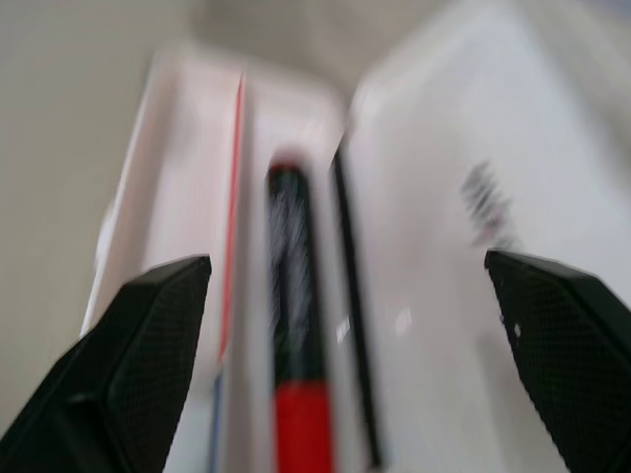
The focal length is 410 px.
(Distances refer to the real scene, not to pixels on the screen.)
### How far is point x=554, y=292 located from point x=551, y=393?
Close to 2.0 centimeters.

### Would you say point x=626, y=425 or point x=255, y=161 is farther from the camera?
point x=255, y=161

### I'm checking: point x=554, y=292 further than 20 centimeters from the camera?
no

### Any idea how far point x=494, y=159 is from point x=255, y=161?
approx 10.1 centimeters

### how far away is point x=494, y=159 from the camera in this shot
Point x=494, y=159 sits about 13.4 centimeters away.

### For this image, is point x=551, y=393 less than 11 centimeters away from the camera?
yes

